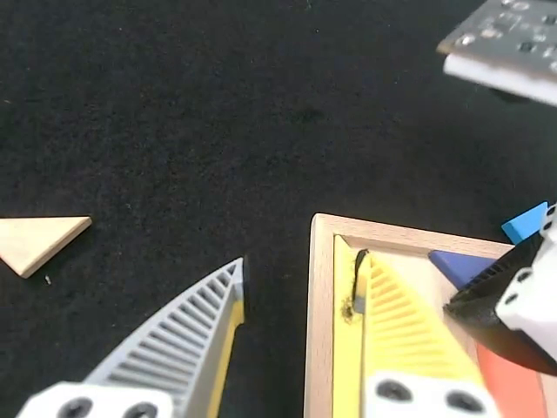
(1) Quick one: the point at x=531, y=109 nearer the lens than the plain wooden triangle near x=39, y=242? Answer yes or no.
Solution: No.
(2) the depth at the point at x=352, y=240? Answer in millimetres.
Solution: It's about 200 mm away.
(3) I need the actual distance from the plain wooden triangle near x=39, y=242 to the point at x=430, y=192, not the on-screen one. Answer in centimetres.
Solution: It's about 19.6 cm.
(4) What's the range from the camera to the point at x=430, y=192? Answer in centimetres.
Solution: Approximately 22.2 cm.
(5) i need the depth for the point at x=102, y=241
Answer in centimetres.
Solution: The depth is 18.1 cm.
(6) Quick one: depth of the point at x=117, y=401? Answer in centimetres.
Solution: Its depth is about 6.9 cm.
